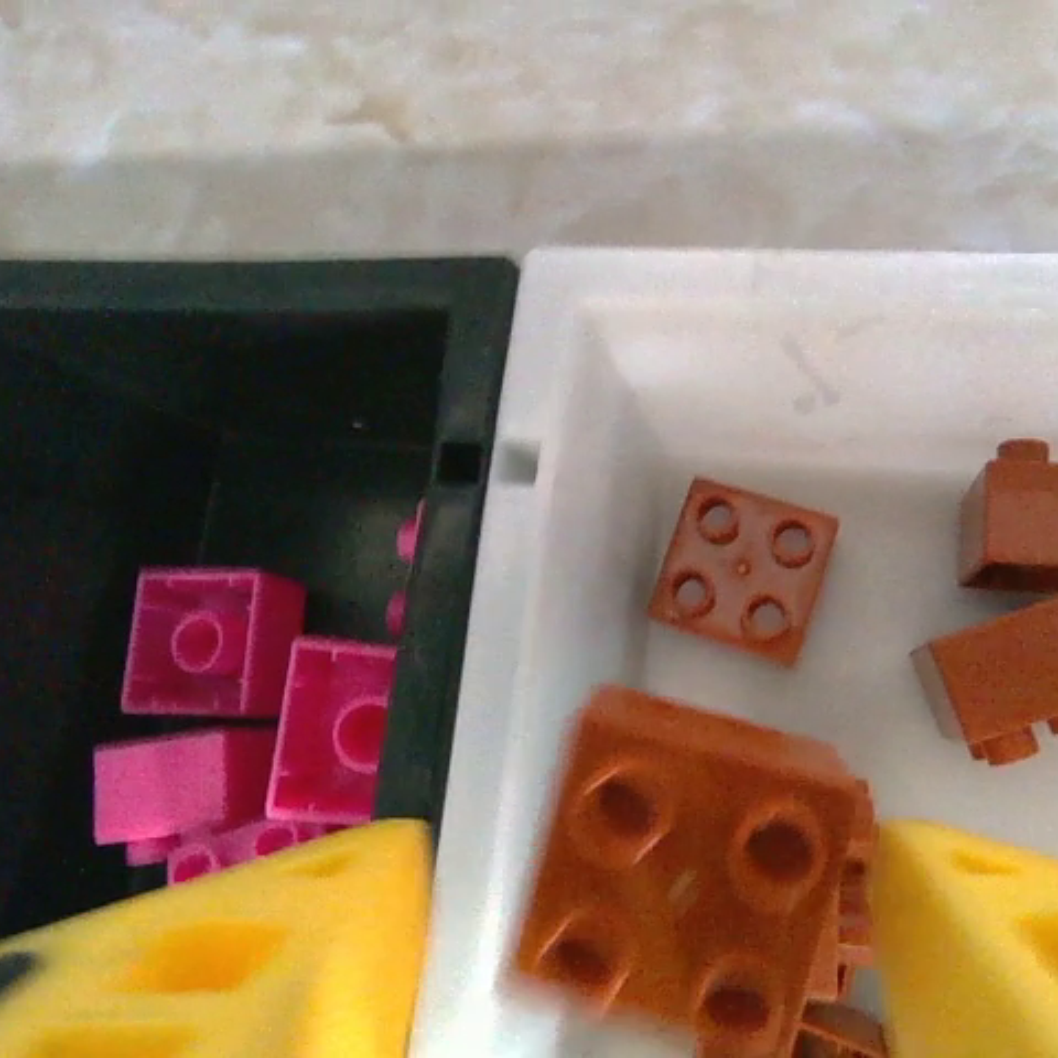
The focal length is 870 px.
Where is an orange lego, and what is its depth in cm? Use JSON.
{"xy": [748, 552], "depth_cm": 17.5}
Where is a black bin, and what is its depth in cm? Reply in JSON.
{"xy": [258, 417], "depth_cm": 20.6}
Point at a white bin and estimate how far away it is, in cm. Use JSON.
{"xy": [843, 384], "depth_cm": 14.6}
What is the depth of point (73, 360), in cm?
17.5
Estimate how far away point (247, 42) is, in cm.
26.1
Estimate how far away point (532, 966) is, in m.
0.089
